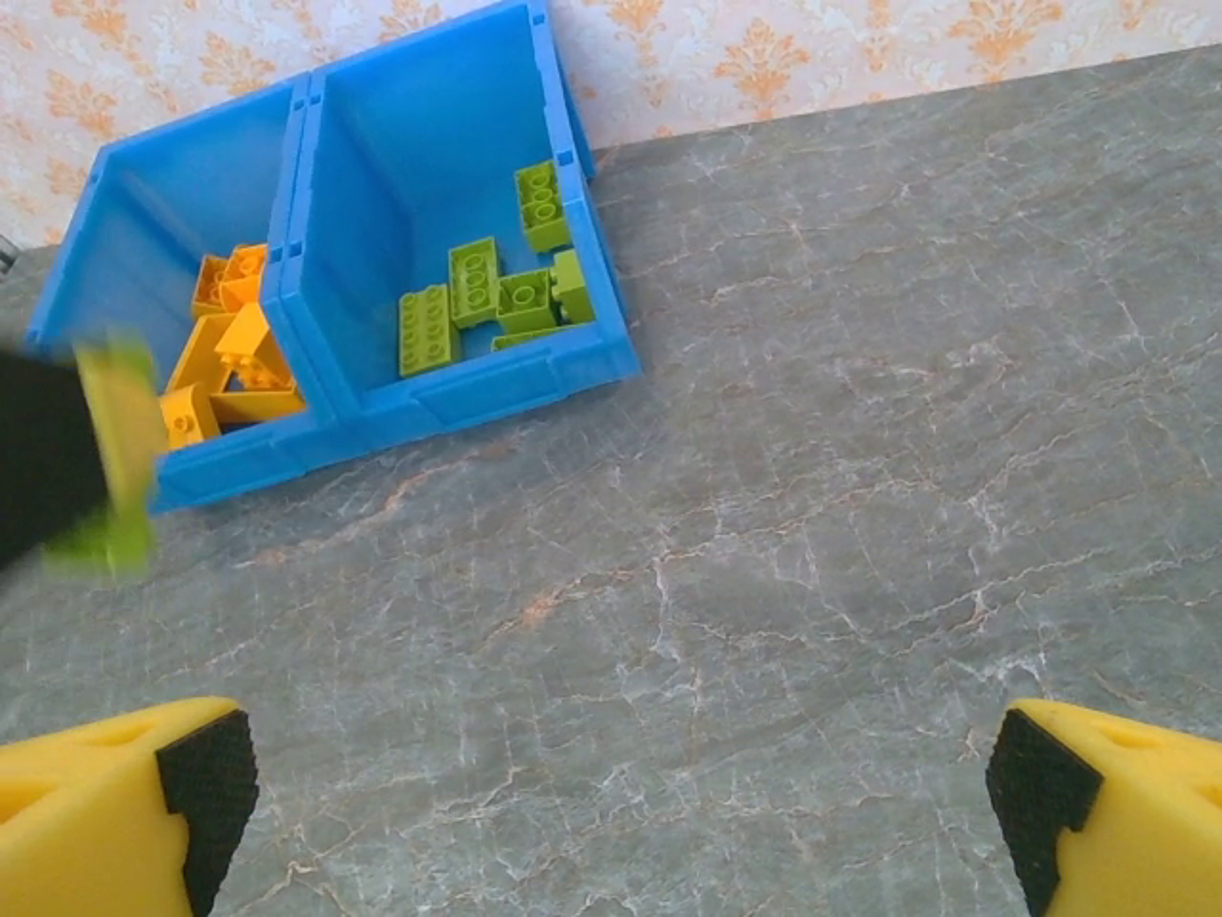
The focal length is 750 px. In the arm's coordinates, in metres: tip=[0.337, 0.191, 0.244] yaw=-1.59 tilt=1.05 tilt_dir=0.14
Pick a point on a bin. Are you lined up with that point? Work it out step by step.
Bin: pixel (459, 392)
Going straight down, the gripper lands at: (786, 867)
Gap right in the image ≈ -0.133 m
Gap up in the image ≈ 0.209 m
Image right, in the arm's axes = (cos(yaw), sin(yaw)) = (cos(-1.59), sin(-1.59)) = (-0.019, -1.000)
Image up, in the arm's axes = (-sin(yaw), cos(yaw)) = (1.000, -0.019)
Move = gap right × image right + gap up × image up = -0.133 × (-0.019, -1.000) + 0.209 × (1.000, -0.019) = (0.212, 0.129) m
Goal = tip + move = (0.337, 0.191) + (0.212, 0.129) = (0.549, 0.320) m
Distance to move = √(0.212² + 0.129²) = 0.248 m
Lined up (within 0.02 m)? 0.248 ≥ 0.02, so no
